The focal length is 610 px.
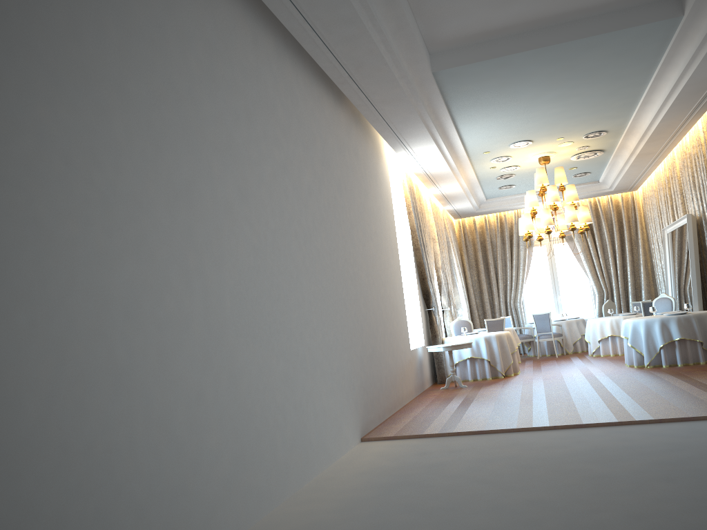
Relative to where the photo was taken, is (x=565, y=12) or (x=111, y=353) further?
(x=565, y=12)

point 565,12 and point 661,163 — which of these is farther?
point 661,163

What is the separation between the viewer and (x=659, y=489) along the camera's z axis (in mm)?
3977

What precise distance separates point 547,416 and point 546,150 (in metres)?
6.91

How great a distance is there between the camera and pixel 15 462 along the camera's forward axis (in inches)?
95.7

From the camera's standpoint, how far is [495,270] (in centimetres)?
1770

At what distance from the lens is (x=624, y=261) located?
54.9 ft

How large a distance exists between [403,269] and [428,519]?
26.3ft

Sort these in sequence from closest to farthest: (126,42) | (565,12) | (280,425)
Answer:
1. (126,42)
2. (280,425)
3. (565,12)

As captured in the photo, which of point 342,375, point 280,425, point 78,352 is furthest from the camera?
point 342,375

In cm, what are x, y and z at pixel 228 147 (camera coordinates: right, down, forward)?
(-95, -90, 466)

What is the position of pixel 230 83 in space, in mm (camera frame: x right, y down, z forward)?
(-975, -1447, 4869)

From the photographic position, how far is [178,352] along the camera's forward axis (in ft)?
11.9

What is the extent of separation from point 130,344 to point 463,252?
49.9 ft

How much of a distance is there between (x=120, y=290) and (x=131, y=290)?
0.30ft

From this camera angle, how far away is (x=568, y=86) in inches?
347

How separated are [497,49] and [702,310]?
680cm

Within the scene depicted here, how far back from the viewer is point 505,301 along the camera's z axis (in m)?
17.4

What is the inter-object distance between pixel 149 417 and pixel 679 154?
12.3m

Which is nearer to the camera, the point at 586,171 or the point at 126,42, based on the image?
the point at 126,42

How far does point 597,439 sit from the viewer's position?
5637 millimetres

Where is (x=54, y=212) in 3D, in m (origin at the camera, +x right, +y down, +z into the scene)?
(-1.38, -0.24, 2.83)

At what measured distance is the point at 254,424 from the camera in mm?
4440
